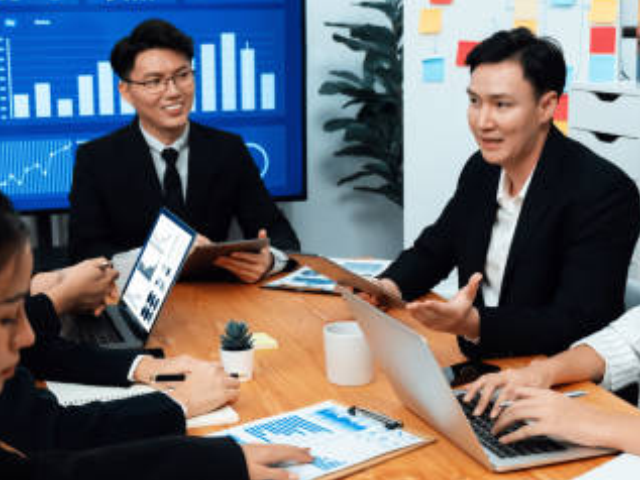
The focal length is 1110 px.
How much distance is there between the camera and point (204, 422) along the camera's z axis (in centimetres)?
171

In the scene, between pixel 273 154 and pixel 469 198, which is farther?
pixel 273 154

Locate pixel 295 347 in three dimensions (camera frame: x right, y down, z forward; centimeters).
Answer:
(-5, 21, 212)

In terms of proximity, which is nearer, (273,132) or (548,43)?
(548,43)

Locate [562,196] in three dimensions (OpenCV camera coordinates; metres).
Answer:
(0.50, -0.09, 2.32)

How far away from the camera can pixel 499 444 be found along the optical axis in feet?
5.13

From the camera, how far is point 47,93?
12.7 ft

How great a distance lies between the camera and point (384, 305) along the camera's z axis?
2.35 meters

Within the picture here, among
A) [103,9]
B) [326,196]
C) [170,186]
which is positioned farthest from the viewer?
[326,196]

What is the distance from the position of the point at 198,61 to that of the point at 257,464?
271 centimetres

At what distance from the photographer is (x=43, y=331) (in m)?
2.04

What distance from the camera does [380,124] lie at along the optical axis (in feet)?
14.3

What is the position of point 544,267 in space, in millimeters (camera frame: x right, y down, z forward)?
(474, 58, 2352)

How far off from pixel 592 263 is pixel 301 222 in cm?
241

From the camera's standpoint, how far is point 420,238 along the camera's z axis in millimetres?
2696

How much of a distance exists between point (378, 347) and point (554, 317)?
22.2 inches

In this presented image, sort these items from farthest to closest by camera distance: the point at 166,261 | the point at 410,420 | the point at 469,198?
the point at 469,198 → the point at 166,261 → the point at 410,420

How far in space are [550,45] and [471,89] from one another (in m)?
0.19

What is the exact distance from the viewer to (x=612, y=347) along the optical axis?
1957 mm

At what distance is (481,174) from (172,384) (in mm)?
1065

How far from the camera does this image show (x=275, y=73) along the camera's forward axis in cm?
409

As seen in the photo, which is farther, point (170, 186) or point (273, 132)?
point (273, 132)

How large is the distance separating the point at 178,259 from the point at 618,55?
2.32 m
